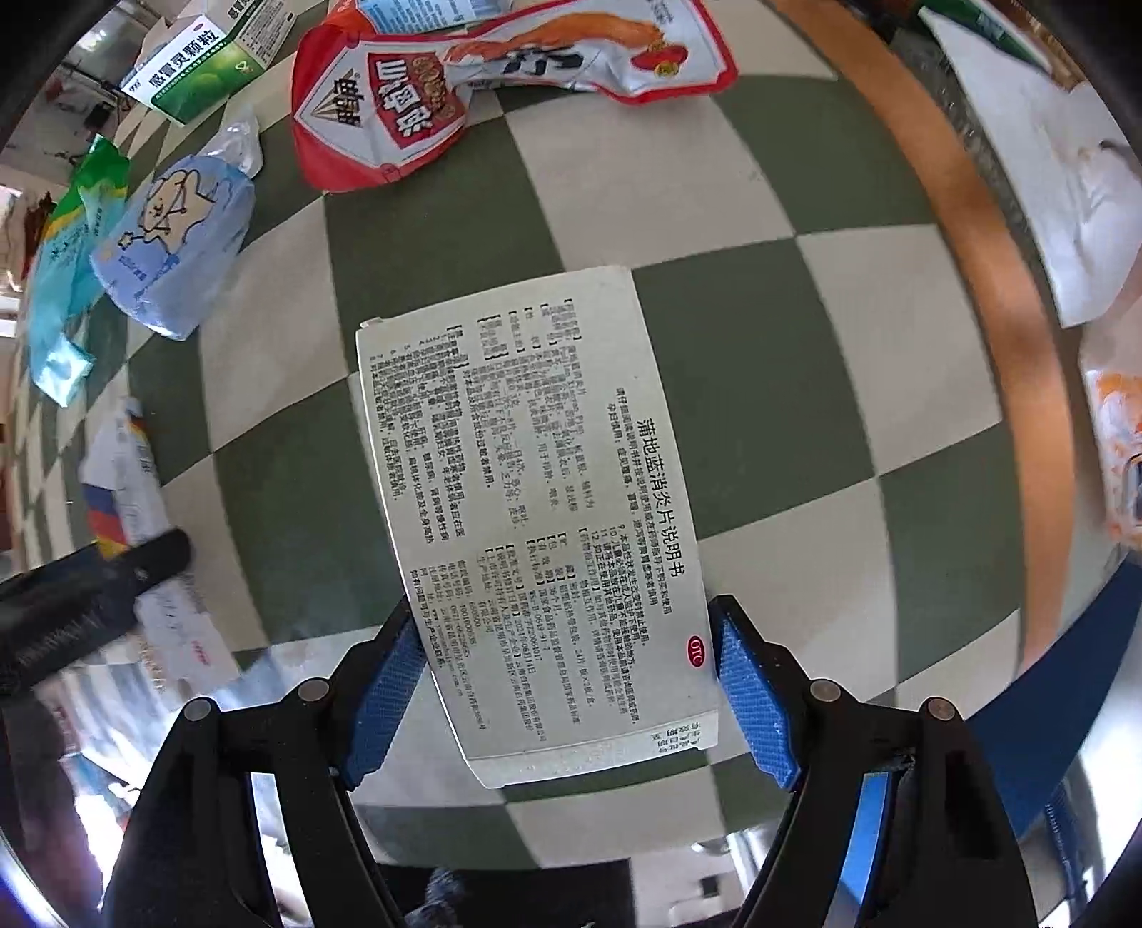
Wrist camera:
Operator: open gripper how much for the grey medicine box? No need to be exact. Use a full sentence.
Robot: To fit around the grey medicine box, the fingers should spread 79 millimetres.
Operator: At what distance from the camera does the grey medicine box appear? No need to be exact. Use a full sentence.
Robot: The camera sees the grey medicine box at a depth of 111 millimetres.
